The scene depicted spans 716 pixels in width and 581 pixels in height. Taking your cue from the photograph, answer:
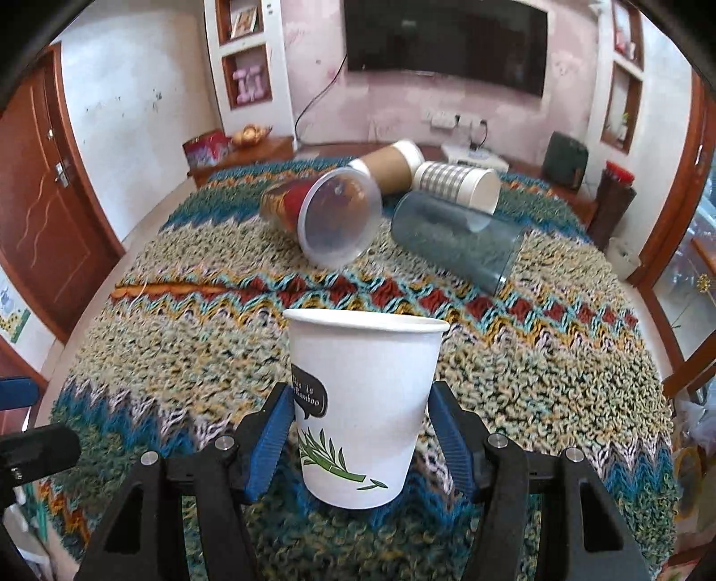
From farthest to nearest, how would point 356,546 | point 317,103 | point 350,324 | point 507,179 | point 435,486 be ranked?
point 317,103
point 507,179
point 435,486
point 356,546
point 350,324

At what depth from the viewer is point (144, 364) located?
19.0 centimetres

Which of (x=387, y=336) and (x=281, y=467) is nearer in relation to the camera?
(x=387, y=336)

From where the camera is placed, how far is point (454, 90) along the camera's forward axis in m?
1.057

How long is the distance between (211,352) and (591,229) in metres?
1.849

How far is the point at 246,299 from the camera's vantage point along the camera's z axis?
23.1 centimetres

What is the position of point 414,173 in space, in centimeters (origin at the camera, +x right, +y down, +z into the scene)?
(6.2, -16.9, 29.4)

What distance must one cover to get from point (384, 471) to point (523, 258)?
257 mm

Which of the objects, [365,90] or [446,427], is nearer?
[446,427]

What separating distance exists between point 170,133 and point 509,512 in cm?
294.6

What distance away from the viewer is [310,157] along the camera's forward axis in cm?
126.4

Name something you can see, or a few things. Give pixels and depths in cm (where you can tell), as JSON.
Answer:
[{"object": "red-patterned clear cup", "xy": [326, 214]}, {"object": "checked cup", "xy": [456, 180], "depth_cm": 25.2}, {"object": "white paper cup", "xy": [365, 402], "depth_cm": 9.1}, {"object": "grey-blue tumbler", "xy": [456, 241], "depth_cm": 20.5}, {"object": "brown paper cup", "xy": [391, 167], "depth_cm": 28.9}]

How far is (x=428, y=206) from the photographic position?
215 mm

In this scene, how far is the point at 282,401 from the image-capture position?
0.100m

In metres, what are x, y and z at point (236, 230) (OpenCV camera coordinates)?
(-0.157, -0.106, 0.308)

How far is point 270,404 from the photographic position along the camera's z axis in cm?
9.5

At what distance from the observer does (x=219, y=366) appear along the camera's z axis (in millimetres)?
190

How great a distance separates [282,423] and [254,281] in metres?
0.175
